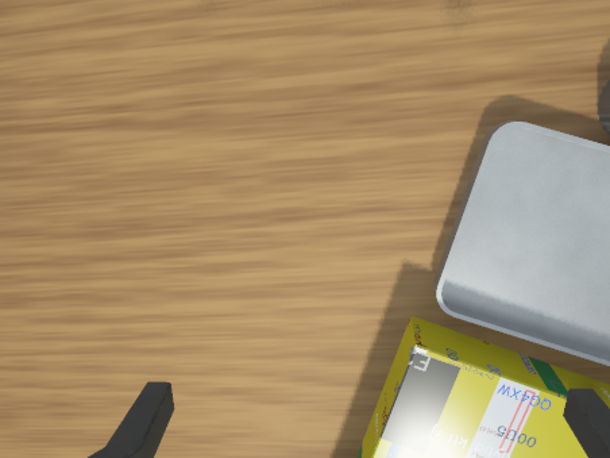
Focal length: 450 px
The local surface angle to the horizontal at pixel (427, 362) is 0°.
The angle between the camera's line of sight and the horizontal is 73°.
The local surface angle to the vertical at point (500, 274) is 90°.
